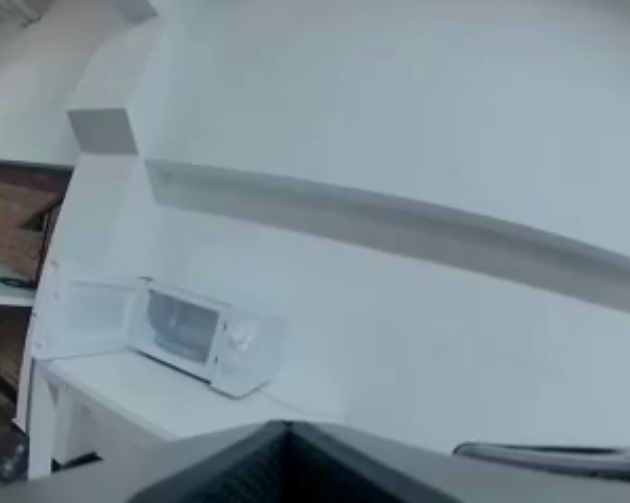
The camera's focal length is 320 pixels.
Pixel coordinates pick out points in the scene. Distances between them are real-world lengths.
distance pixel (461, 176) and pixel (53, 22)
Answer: 121.7 inches
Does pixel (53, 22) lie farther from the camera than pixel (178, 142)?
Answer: yes
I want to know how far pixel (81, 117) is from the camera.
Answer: 45.5 inches
